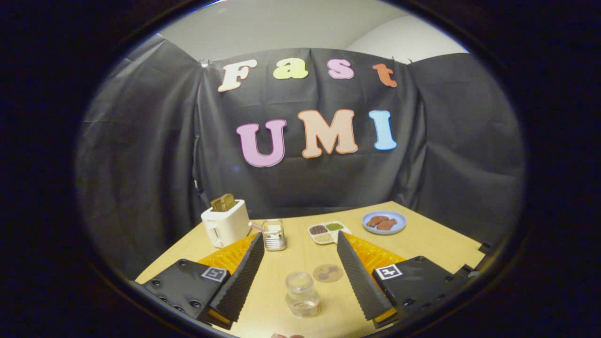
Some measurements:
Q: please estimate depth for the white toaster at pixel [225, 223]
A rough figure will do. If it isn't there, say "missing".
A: 440 mm
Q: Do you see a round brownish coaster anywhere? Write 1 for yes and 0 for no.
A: 1
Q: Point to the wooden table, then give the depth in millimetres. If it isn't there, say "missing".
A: [422, 244], 382 mm
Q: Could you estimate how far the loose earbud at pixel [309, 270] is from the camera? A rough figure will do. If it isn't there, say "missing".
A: missing
